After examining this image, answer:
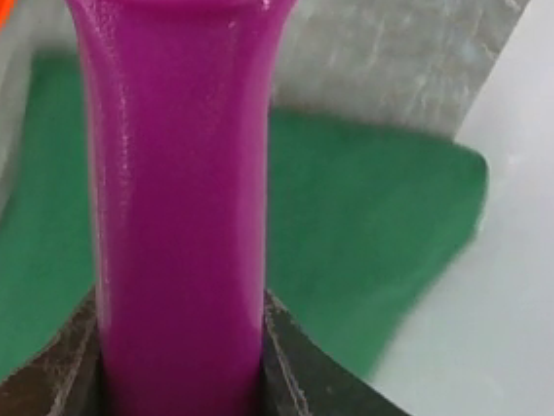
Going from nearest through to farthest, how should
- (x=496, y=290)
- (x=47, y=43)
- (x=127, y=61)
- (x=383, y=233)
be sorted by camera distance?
1. (x=127, y=61)
2. (x=47, y=43)
3. (x=383, y=233)
4. (x=496, y=290)

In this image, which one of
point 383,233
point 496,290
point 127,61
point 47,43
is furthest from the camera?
point 496,290

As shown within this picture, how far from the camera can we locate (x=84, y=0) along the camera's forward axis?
8.8cm

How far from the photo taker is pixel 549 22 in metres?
0.44

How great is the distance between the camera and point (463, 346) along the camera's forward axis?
406mm

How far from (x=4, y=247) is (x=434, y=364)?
0.24 meters

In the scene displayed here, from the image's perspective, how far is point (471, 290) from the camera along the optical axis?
41.6cm

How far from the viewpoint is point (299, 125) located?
1.068ft

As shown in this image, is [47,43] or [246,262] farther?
[47,43]

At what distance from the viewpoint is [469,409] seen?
0.39 metres

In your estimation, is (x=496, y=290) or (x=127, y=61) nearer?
(x=127, y=61)

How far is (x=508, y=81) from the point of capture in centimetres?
43.5

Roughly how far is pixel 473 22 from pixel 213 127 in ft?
1.07

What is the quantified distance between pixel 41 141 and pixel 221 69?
182mm

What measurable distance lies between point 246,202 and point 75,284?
19.4 cm

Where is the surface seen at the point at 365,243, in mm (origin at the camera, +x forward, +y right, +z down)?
(363, 40, 16)

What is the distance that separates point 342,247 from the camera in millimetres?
355

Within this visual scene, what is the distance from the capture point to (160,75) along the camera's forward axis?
0.09 metres

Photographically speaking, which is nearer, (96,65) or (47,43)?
(96,65)

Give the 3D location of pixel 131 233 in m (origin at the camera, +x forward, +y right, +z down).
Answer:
(0.099, -0.019, 0.003)

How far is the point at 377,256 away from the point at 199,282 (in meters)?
0.27

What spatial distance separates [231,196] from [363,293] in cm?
28.2

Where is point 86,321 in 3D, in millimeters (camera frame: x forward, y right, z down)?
(119, -30, 18)
